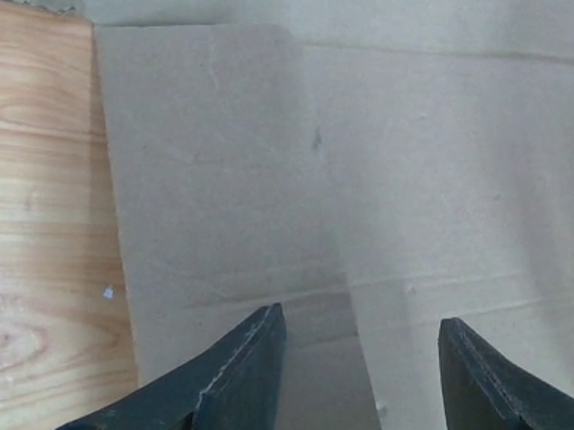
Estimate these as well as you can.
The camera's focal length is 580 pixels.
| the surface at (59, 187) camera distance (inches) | 7 |
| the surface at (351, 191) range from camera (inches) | 8 |
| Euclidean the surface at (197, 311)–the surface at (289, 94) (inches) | 3 |
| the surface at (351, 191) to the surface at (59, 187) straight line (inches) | 4 |
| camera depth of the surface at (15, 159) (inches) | 7 |
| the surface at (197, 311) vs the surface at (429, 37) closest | surface at (197, 311) |
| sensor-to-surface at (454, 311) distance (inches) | 8 |
